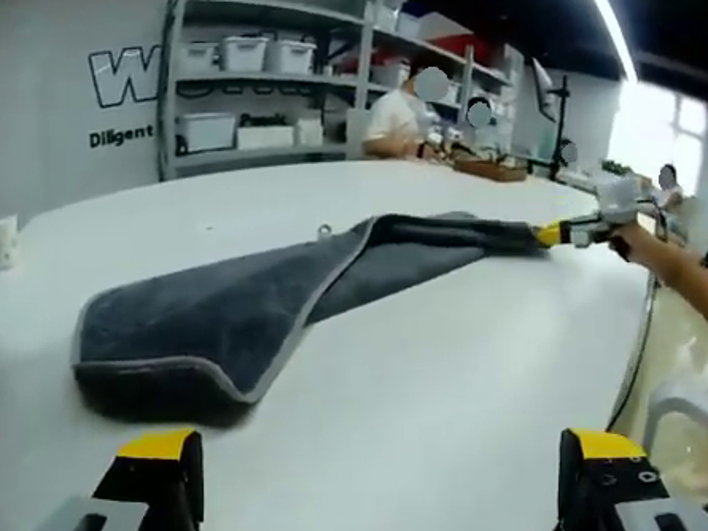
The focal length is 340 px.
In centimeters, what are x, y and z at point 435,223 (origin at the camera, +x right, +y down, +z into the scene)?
(12.5, -6.7, 51.3)

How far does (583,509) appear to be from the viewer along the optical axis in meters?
0.053

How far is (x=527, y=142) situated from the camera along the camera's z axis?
461.8cm

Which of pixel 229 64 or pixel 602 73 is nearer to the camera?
pixel 229 64

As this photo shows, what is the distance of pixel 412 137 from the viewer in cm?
160.4

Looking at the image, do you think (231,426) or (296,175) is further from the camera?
(296,175)

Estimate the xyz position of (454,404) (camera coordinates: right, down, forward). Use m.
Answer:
(0.074, 0.103, 0.228)

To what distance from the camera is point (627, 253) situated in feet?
1.378

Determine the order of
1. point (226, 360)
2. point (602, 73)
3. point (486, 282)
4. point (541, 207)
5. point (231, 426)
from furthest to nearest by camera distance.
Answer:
point (602, 73)
point (541, 207)
point (486, 282)
point (226, 360)
point (231, 426)

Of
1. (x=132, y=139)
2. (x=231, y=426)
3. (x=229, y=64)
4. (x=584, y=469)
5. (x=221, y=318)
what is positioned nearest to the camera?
(x=584, y=469)

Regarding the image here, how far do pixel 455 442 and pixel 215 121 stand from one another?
8.142 feet

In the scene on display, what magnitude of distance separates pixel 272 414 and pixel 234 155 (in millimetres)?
2336

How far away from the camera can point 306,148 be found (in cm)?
257.1

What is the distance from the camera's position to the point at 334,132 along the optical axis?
3027 mm

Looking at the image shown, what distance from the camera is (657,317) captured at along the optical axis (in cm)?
194.1

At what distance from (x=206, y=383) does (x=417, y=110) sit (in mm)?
1745

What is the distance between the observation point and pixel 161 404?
206 mm

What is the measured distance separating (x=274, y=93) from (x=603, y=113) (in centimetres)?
518.1

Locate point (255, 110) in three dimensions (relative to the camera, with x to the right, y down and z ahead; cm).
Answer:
(-87.7, -136.1, 265.6)

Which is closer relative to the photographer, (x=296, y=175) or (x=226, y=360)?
(x=226, y=360)

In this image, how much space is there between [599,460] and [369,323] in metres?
0.263

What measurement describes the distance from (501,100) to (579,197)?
3693 mm

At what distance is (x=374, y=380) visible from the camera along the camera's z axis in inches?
9.85
